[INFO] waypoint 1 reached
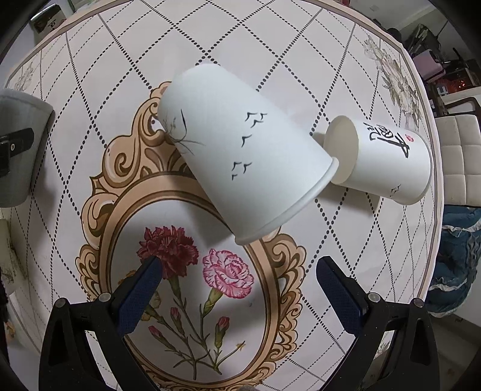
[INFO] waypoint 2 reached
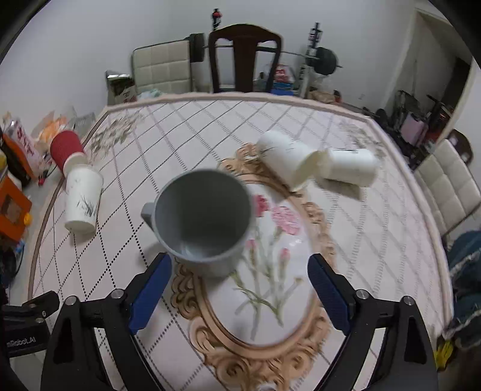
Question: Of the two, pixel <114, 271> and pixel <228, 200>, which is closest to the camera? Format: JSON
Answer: {"estimate": "pixel <228, 200>"}

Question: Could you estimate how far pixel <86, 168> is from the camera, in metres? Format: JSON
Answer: {"estimate_m": 0.207}

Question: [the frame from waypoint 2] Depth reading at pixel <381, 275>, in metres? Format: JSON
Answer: {"estimate_m": 0.207}

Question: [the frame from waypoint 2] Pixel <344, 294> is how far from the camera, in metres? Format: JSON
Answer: {"estimate_m": 0.068}

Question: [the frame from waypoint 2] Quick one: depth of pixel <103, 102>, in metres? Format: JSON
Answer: {"estimate_m": 0.663}

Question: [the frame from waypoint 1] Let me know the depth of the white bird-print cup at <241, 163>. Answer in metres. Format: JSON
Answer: {"estimate_m": 0.072}

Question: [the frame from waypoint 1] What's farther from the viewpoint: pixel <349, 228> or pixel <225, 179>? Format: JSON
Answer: {"estimate": "pixel <349, 228>"}

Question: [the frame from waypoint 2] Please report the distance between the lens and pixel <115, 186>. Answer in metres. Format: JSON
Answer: {"estimate_m": 0.265}

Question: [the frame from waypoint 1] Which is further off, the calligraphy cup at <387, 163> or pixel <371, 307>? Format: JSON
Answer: {"estimate": "calligraphy cup at <387, 163>"}

